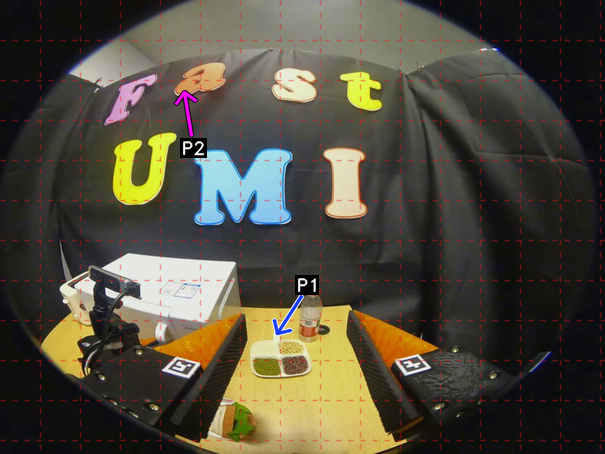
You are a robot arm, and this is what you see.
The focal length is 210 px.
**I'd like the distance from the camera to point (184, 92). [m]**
I'd estimate 0.539 metres.

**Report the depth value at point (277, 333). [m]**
The camera is 0.528 metres from point (277, 333).

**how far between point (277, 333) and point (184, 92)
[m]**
Straight line: 1.075 metres.

